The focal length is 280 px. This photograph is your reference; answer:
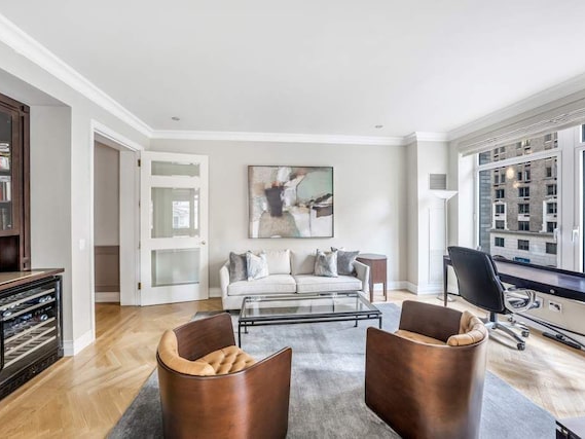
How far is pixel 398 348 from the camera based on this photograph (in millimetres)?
1650

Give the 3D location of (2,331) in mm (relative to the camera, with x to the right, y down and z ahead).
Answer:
(-2124, 820, 1986)

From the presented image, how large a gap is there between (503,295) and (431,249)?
1.92 m

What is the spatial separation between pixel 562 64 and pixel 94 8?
3.74 meters

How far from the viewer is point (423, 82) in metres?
2.82

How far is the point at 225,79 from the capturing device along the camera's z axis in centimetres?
270

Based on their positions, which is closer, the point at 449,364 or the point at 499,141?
the point at 449,364

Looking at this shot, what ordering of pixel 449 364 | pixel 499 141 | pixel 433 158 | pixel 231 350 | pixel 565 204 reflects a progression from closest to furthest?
1. pixel 449 364
2. pixel 231 350
3. pixel 565 204
4. pixel 499 141
5. pixel 433 158

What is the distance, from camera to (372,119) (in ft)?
12.8

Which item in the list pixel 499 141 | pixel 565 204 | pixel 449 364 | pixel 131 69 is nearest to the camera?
pixel 449 364

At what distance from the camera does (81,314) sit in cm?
274

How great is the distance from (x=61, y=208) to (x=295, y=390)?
8.66 ft

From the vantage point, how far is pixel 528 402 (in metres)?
2.01

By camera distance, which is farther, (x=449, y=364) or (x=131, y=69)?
(x=131, y=69)

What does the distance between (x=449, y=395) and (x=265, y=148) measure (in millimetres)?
3934

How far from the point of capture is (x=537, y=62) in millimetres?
2477

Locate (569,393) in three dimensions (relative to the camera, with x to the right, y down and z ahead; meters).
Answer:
(2.08, 1.31, 2.14)

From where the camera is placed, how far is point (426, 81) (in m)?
2.80

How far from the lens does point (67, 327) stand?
8.57 feet

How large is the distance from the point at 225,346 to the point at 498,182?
4.30 metres

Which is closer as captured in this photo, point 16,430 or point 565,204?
point 16,430

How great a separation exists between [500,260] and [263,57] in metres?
3.77

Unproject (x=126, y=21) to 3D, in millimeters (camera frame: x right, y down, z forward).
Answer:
(-1128, -1350, 1864)
